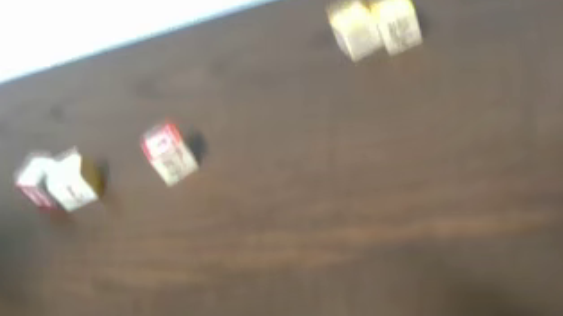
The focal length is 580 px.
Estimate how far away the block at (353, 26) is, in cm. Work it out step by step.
True size ≈ 4.9 cm
Endpoints: (341, 1), (367, 54)
Size in the image = √((367 - 341)² + (54 - 1)²) = 59 px
Depth = focal length × true size / size in the image = 580 × 4.9 / 59 = 48.2 cm
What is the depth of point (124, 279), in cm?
41.5
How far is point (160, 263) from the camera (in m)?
0.413
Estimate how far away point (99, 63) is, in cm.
65.5
